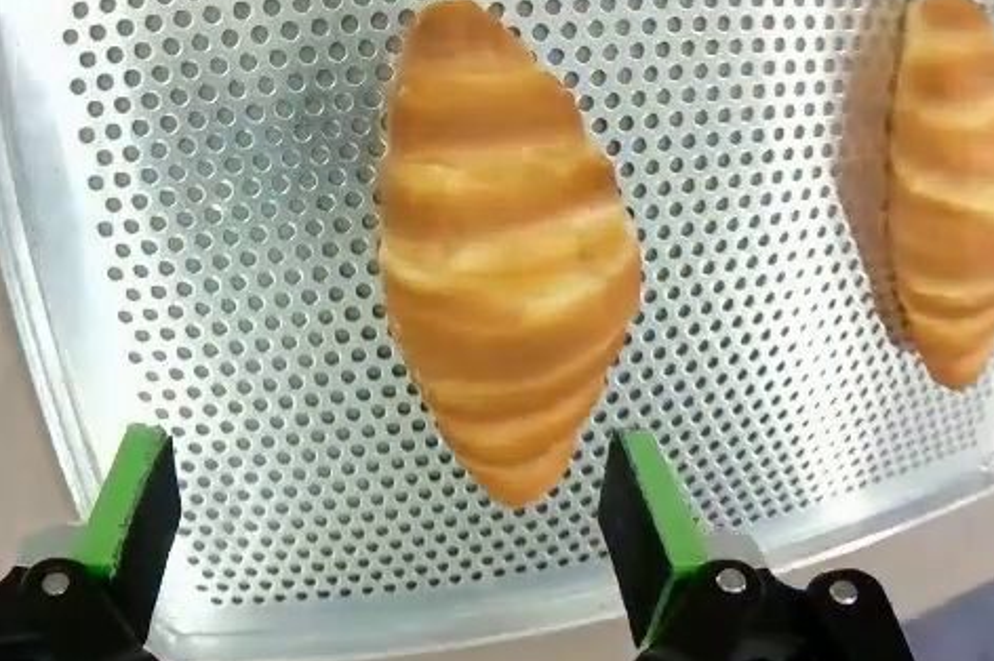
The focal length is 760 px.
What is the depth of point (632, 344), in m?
0.235
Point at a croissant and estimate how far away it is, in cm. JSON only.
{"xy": [506, 251], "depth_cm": 17.3}
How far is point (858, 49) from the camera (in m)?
0.211
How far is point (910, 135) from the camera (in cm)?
19.9
